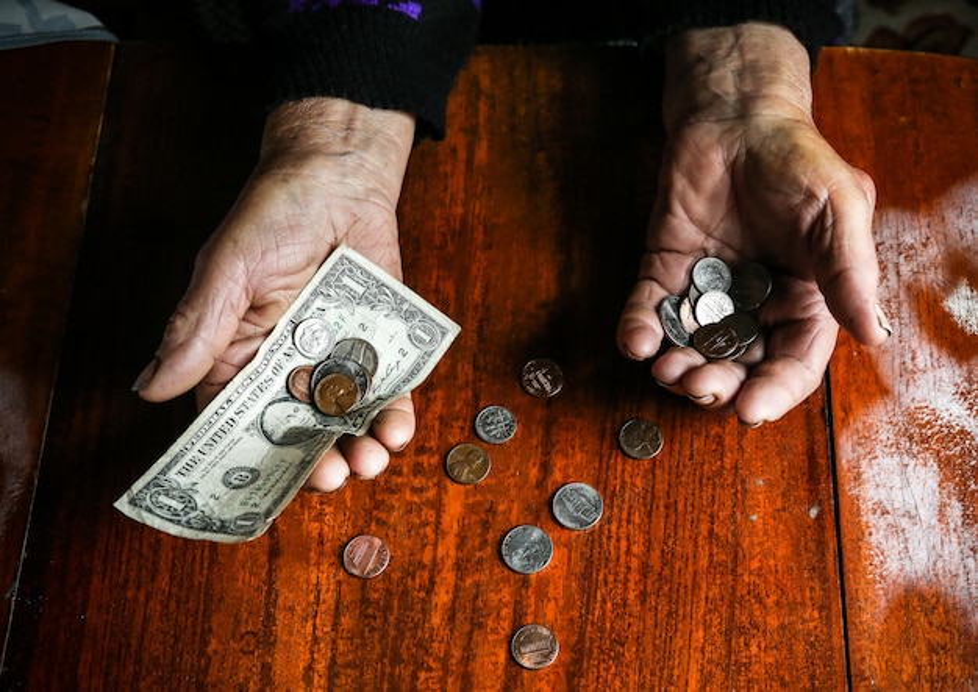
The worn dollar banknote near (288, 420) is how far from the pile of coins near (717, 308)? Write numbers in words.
eighteen centimetres
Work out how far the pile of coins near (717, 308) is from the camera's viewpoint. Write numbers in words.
fifty-four centimetres
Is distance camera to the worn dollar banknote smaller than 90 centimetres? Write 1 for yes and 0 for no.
1
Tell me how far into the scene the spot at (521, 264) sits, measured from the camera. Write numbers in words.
fifty-six centimetres
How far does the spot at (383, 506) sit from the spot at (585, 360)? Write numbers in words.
ten centimetres
